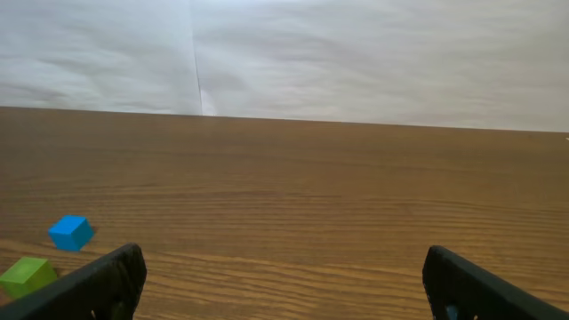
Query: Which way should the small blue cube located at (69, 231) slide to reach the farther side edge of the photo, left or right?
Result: Right.
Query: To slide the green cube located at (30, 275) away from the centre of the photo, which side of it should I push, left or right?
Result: Right.
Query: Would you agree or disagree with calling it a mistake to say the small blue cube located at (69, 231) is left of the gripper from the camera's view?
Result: Disagree.
